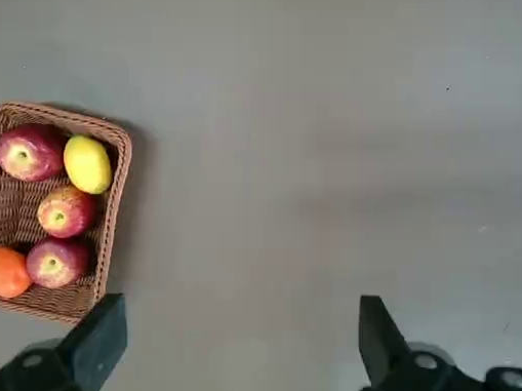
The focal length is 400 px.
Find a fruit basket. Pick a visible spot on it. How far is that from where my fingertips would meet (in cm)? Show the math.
Where the fingertips would meet: pixel (245, 301), depth ≈ 15.6 cm
Fruit basket: pixel (8, 201), depth ≈ 58.0 cm
Forward = object depth - fingertip depth = 58.0 - 15.6 = 42.4 cm
Right of the fingertips ≈ -37.0 cm
Down from the fingertips ≈ -0.7 cm
Total distance = √(forward² + right² + down²) = √(42.4² + (-37.0)² + (-0.7)²) = 56.3 cm
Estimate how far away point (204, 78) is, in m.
0.58
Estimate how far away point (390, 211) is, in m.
0.61
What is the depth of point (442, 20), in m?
0.58
